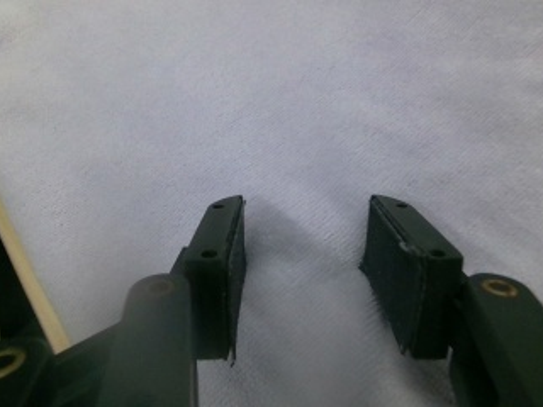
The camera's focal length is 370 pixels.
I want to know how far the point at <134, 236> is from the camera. It's 0.139 m away.
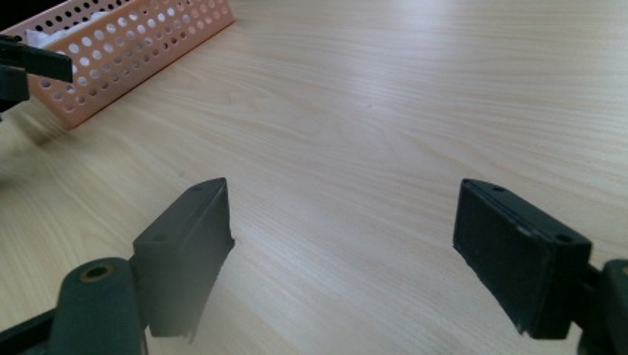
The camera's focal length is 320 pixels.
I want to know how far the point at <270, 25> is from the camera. It's 0.432 m away.
